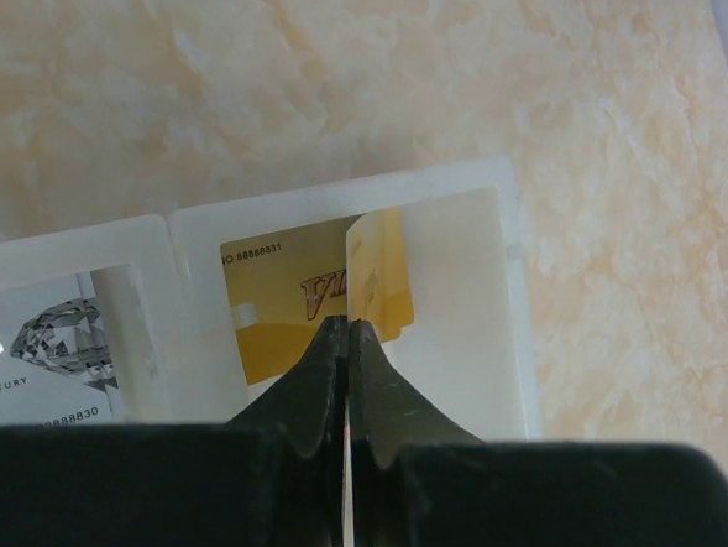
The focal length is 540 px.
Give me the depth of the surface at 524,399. 203mm
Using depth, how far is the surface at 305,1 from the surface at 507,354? 171mm
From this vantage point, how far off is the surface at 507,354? 201mm
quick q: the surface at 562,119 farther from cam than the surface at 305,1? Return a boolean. true
